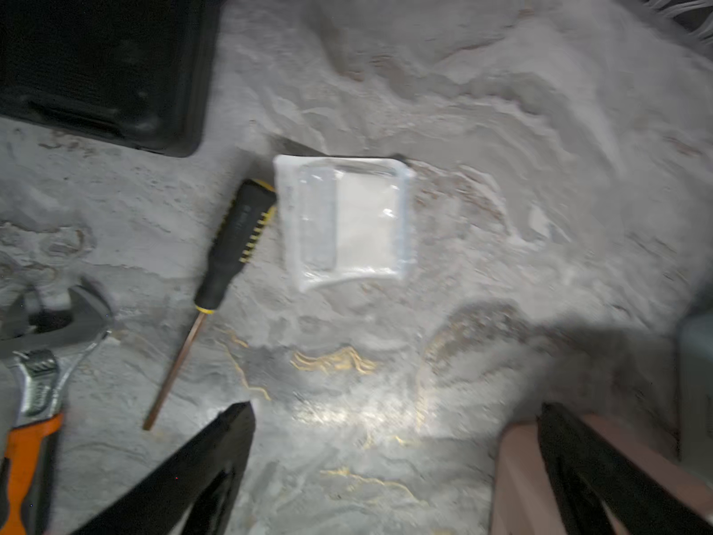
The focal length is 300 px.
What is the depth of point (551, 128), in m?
0.288
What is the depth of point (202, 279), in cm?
22.0
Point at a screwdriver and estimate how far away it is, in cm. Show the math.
Pixel: (252, 208)
Endpoints: (146, 429), (265, 183)
Apparent span = sqrt((265 - 146)^2 + (429 - 183)^2) = 273 px
Real span ≈ 19.5 cm
Depth = focal length * real span / apparent span = 300 * 19.5 / 273 = 21.4 cm
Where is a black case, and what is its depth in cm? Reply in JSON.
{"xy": [98, 69], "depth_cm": 15.3}
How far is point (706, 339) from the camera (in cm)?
36.6
